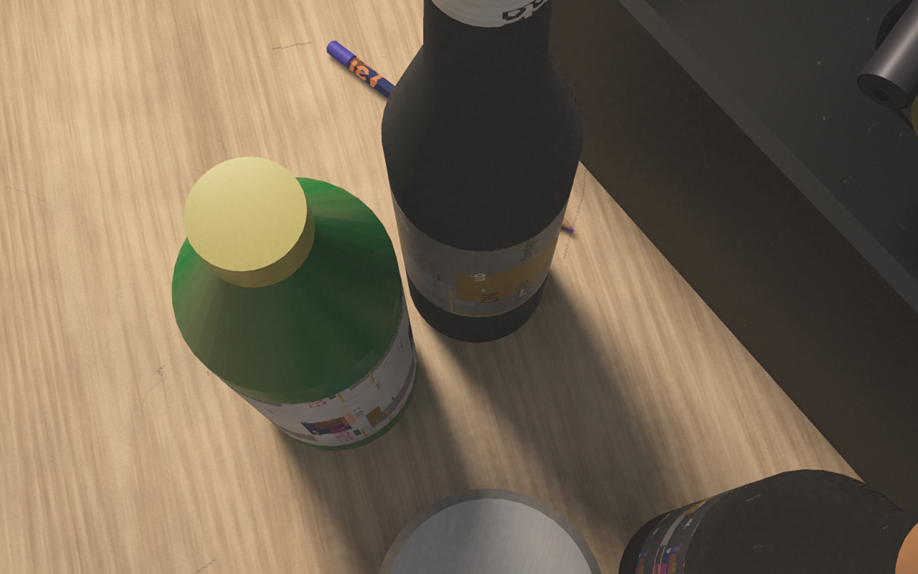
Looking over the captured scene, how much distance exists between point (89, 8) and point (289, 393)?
277 millimetres

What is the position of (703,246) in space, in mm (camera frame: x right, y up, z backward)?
(97, 16, -370)

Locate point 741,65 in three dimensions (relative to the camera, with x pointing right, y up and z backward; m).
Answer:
(0.132, 0.103, -0.434)

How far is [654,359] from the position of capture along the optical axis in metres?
0.395

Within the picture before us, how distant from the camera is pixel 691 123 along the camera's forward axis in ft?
1.047

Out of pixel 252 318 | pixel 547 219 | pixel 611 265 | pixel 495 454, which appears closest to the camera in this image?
pixel 252 318

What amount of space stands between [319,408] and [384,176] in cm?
15.5

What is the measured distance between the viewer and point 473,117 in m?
0.234

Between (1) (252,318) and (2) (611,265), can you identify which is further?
(2) (611,265)

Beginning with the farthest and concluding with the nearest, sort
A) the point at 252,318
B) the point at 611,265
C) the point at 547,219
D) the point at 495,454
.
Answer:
the point at 611,265 > the point at 495,454 > the point at 547,219 > the point at 252,318

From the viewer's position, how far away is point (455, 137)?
0.792 ft

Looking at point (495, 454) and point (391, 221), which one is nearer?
point (495, 454)

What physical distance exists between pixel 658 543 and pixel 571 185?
121mm

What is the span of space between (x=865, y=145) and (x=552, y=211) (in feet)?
0.704

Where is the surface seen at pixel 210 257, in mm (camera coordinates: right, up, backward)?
(-60, 7, -223)

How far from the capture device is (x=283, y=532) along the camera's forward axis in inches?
14.73

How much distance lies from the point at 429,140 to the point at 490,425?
17.1cm

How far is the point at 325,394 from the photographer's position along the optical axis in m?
0.280

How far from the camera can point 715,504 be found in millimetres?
263

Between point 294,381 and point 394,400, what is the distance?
8.9 centimetres

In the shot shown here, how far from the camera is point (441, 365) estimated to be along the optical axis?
15.54 inches

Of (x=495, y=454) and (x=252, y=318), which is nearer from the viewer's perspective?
(x=252, y=318)

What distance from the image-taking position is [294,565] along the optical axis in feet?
1.215
